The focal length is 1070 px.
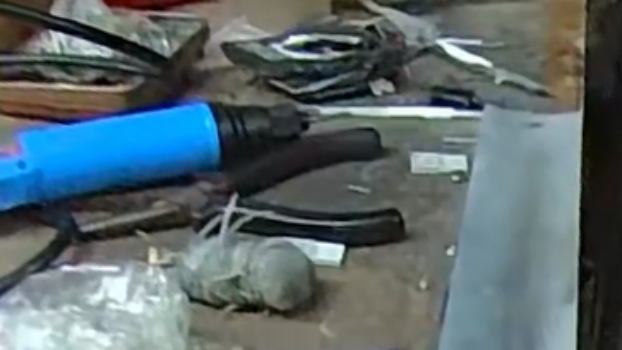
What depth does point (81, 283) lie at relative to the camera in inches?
16.73

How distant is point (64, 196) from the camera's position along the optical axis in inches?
20.52

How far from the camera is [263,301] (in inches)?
17.42

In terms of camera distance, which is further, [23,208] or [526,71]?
[526,71]

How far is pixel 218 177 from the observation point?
0.53 m

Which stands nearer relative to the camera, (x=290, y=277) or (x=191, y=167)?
(x=290, y=277)

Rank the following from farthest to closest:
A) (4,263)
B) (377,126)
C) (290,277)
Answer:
(377,126)
(4,263)
(290,277)

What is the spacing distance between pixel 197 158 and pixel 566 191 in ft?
0.60

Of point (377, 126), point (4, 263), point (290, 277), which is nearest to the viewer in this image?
point (290, 277)

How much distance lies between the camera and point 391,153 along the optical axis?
1.853 ft

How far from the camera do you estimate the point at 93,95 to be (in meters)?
0.63

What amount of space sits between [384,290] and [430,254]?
3.4 centimetres

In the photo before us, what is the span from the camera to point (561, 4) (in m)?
0.76

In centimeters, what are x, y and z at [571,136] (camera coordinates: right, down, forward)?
(13.5, -2.0, 54.8)

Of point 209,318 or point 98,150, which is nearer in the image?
point 209,318

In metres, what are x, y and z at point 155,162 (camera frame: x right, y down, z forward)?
(-0.075, -0.006, 0.537)

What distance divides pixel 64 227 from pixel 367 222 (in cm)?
14.3

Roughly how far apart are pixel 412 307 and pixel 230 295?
2.98 inches

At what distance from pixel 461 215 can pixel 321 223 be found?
68mm

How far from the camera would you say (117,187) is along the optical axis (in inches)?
20.73

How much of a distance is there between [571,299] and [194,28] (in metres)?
0.34

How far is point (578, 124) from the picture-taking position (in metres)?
0.56

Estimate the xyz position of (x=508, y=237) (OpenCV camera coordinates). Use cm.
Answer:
(8.8, 2.8, 47.5)
